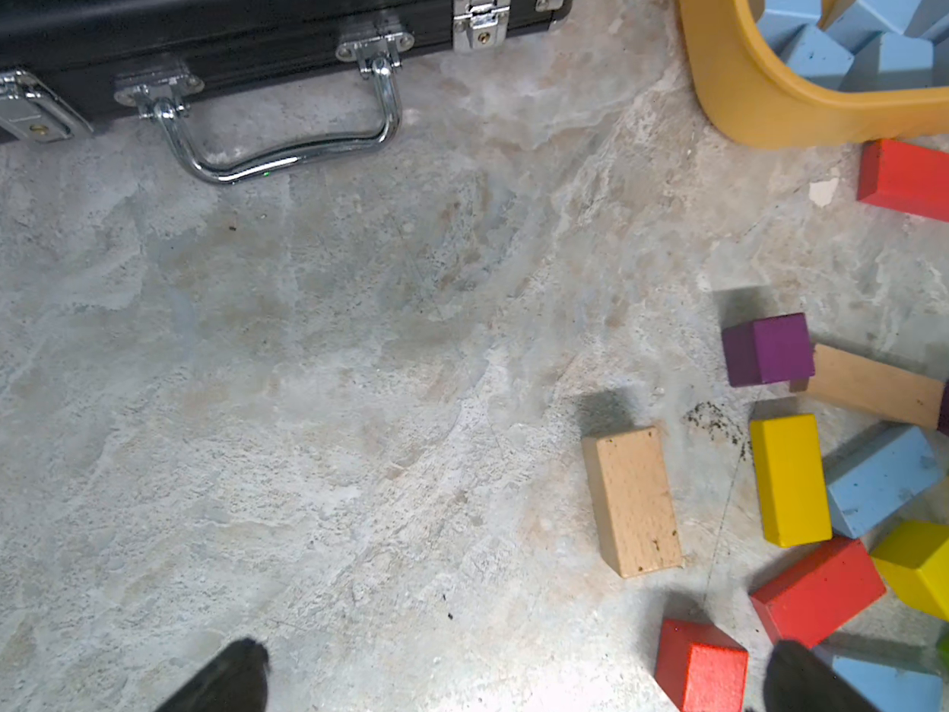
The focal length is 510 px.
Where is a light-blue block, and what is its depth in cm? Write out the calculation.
Position in the image: (890, 471)
Edge pixels: (830, 513), (928, 443)
Apparent size = sqrt((928 - 830)^2 + (513 - 443)^2) = 120 px
Physical size: about 6.4 cm
Distance from the camera = focal length * physical size / apparent size = 510 * 6.4 / 120 = 27.2 cm
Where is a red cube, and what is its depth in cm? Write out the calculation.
Position in the image: (703, 661)
Edge pixels: (656, 663), (746, 676)
Apparent size = sqrt((746 - 656)^2 + (676 - 663)^2) = 91 px
Physical size: about 4.0 cm
Distance from the camera = focal length * physical size / apparent size = 510 * 4.0 / 91 = 22.4 cm
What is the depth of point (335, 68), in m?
0.246
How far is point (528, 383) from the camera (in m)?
0.260
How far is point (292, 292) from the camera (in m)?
0.251
